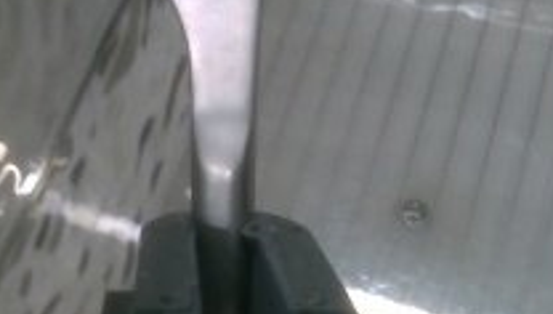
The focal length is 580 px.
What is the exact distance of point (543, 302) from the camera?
17.1cm

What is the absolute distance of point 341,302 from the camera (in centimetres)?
7.1

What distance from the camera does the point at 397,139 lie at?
0.631ft

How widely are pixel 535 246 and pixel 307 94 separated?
0.08 metres

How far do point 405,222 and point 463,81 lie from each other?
51 millimetres

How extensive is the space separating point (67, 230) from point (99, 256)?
15 millimetres

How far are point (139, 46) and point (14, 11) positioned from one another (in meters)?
0.07

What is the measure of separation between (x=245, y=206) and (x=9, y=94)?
9.6 cm

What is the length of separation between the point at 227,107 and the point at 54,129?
11.4 cm

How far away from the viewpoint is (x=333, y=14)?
213 mm

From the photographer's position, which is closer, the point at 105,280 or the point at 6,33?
the point at 6,33

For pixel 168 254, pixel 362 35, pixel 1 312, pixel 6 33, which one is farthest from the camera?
pixel 362 35

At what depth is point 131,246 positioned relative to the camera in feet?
0.59

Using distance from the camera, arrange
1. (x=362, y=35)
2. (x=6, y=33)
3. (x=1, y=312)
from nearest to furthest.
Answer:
(x=6, y=33)
(x=1, y=312)
(x=362, y=35)

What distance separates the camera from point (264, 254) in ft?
0.27

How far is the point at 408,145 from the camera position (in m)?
0.19

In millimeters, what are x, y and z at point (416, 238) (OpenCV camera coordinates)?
(40, 24, 179)

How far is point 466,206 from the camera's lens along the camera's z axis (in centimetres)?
18.3

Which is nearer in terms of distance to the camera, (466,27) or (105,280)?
(105,280)

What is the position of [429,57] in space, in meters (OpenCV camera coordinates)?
(0.048, -0.032, 0.205)

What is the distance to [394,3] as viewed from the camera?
21.4cm

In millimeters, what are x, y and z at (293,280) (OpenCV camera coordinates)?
(2, 16, 74)
